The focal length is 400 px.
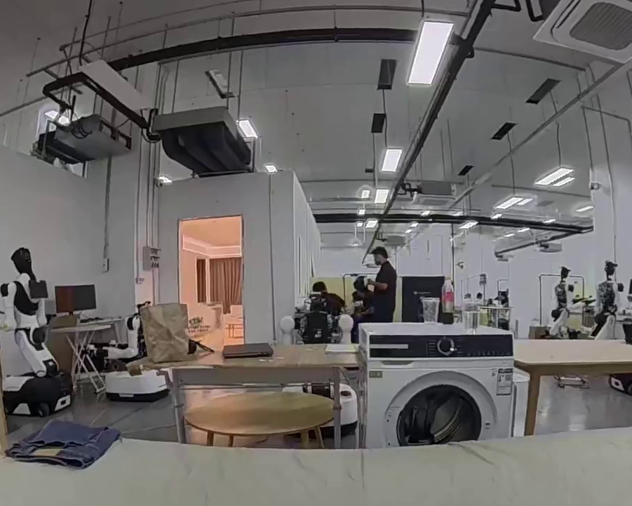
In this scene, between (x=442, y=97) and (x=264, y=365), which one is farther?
(x=442, y=97)

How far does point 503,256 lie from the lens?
7.751 metres

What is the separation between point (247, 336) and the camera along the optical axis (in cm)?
635.4

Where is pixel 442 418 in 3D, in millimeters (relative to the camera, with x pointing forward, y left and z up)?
(1476, -522, -658)

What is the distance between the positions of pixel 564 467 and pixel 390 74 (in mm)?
7641

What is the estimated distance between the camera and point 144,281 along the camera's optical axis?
6.050m

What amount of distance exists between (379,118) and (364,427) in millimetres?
8161

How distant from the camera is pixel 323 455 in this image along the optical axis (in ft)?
3.067

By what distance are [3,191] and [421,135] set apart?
6155 mm

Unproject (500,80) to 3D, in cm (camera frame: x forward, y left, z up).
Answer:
(687.6, -341.6, 348.8)

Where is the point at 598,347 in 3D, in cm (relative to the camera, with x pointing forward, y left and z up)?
(172.5, -149.1, -41.3)

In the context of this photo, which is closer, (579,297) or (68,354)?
(68,354)

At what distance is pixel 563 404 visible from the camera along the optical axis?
316.4 centimetres

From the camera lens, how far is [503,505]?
0.602 m

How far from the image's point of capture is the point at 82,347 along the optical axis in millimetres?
4003

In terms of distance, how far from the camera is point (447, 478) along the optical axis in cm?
75.1

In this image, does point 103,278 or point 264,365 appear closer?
point 264,365

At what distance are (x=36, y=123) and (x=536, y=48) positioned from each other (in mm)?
7907

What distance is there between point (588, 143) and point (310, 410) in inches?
279.77

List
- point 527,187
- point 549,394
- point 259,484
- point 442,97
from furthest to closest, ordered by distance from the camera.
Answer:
1. point 527,187
2. point 442,97
3. point 549,394
4. point 259,484

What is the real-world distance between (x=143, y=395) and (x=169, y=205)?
394.5cm

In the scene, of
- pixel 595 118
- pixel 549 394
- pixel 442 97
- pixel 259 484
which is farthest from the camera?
pixel 595 118

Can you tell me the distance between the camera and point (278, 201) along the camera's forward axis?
21.716 feet
